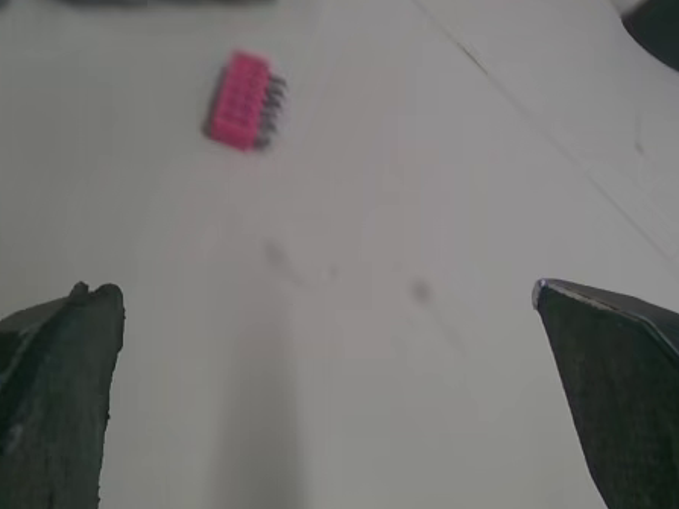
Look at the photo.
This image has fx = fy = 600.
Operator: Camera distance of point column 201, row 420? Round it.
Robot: 6in
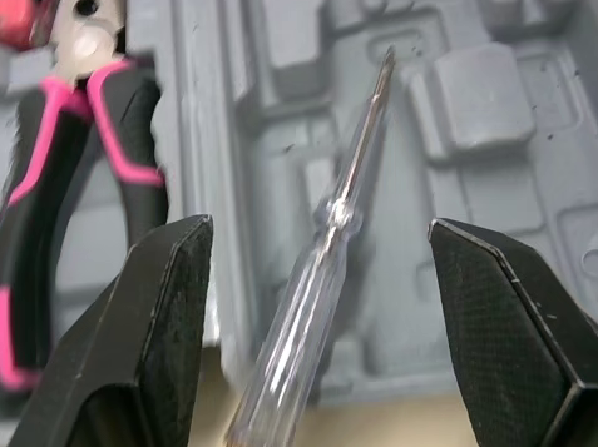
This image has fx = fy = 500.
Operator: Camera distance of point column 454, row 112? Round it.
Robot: 5in
